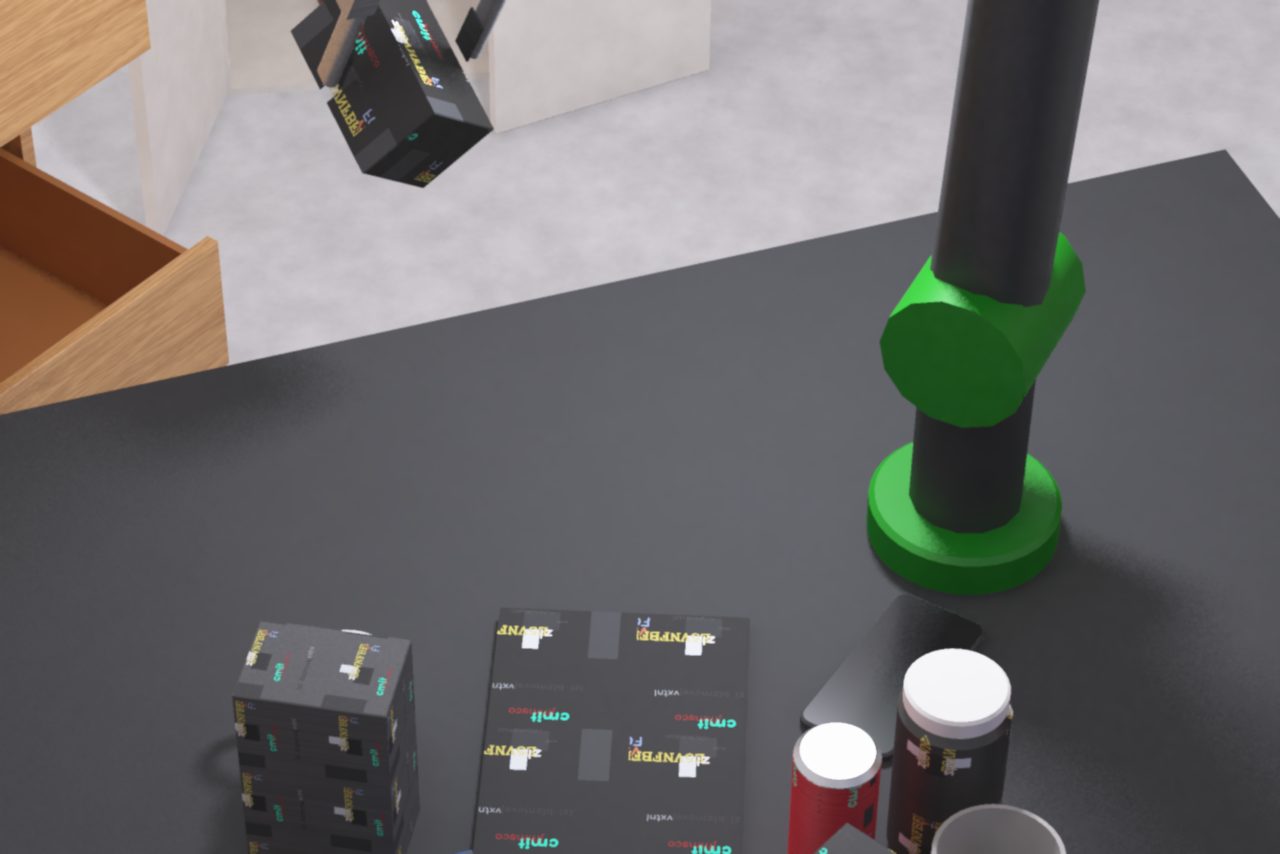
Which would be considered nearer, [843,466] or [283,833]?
[283,833]

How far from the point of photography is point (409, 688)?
2.094 m

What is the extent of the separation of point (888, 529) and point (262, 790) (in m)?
0.490

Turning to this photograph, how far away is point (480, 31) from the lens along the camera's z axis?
2.341 meters

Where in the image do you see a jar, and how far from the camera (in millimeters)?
[947, 745], 2060 millimeters

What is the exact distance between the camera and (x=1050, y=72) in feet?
6.780

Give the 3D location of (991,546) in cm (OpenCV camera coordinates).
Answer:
(23.9, 8.1, 231.9)

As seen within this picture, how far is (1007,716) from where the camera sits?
81.76 inches

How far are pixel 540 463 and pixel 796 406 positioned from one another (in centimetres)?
19.5

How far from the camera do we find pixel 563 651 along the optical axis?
2278mm

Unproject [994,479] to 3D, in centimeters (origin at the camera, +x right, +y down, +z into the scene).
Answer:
(23.8, 3.5, 229.8)

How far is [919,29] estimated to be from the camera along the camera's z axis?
12.881 feet

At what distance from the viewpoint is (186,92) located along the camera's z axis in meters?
3.647

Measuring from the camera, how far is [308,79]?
382.8cm

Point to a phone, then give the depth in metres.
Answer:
(886, 666), 2.271 metres

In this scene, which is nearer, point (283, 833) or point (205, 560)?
point (283, 833)

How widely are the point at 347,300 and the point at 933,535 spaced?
4.410 ft

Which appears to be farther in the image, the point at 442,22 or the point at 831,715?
the point at 442,22

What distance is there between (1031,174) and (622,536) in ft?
1.405
